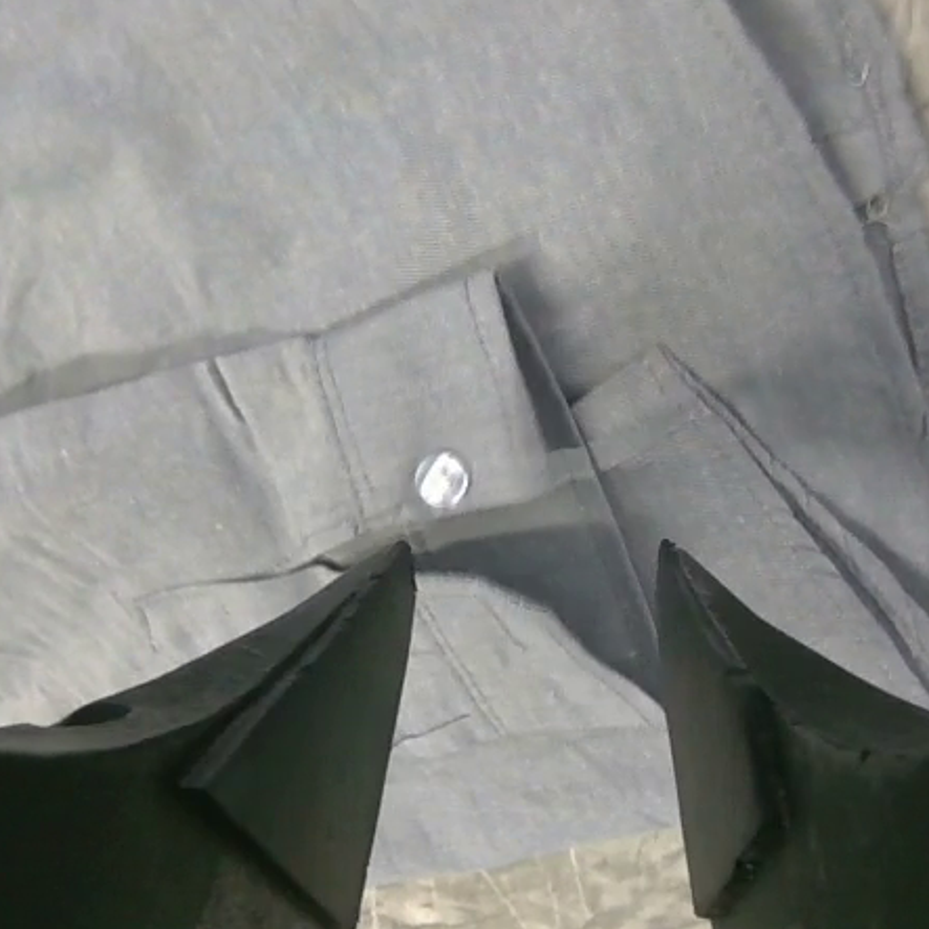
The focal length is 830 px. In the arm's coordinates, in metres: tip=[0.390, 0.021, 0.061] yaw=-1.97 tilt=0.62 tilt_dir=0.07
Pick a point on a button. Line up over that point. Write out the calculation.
Button: at (443, 474)
Spot straight below the gripper: (598, 486)
Error right in the image ≈ -0.039 m
Error up in the image ≈ -0.001 m
Image right, in the arm's axes = (cos(yaw), sin(yaw)) = (cos(-1.97), sin(-1.97)) = (-0.389, -0.921)
Image up, in the arm's axes = (-sin(yaw), cos(yaw)) = (0.921, -0.389)
Move = error right * image right + error up * image up = -0.039 * (-0.389, -0.921) + (-0.001) * (0.921, -0.389) = (0.014, 0.036) m
New position = tip + move = (0.390, 0.021) + (0.014, 0.036) = (0.404, 0.057) m
Distance to move = sqrt(0.014^2 + 0.036^2) = 0.039 m
Lined up already (within 0.02 m)? 0.039 >= 0.02, so no
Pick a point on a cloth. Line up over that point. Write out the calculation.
Cloth: at (196, 206)
Spot straight below the gripper: (598, 486)
Error right in the image ≈ -0.102 m
Error up in the image ≈ 0.061 m
Image right, in the arm's axes = (cos(yaw), sin(yaw)) = (cos(-1.97), sin(-1.97)) = (-0.389, -0.921)
Image up, in the arm's axes = (-sin(yaw), cos(yaw)) = (0.921, -0.389)
Move = error right * image right + error up * image up = -0.102 * (-0.389, -0.921) + 0.061 * (0.921, -0.389) = (0.096, 0.070) m
New position = tip + move = (0.390, 0.021) + (0.096, 0.070) = (0.486, 0.091) m
Distance to move = sqrt(0.096^2 + 0.070^2) = 0.119 m
Lined up already (within 0.02 m)? 0.119 >= 0.02, so no
